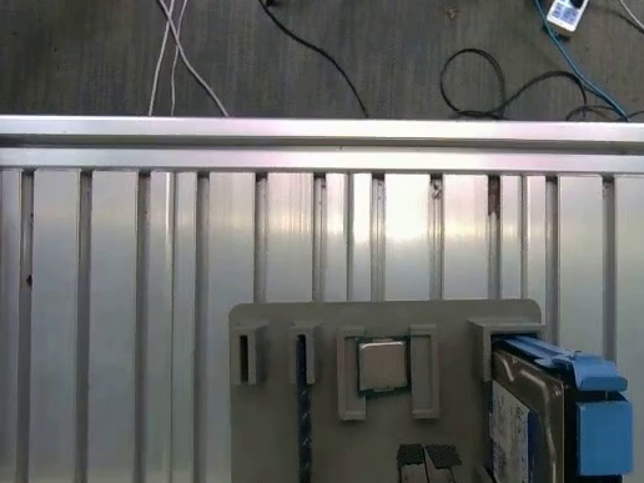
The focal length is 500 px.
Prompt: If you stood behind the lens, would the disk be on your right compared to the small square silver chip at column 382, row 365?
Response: Yes.

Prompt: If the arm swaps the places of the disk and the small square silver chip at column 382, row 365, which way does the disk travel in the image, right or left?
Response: Left.

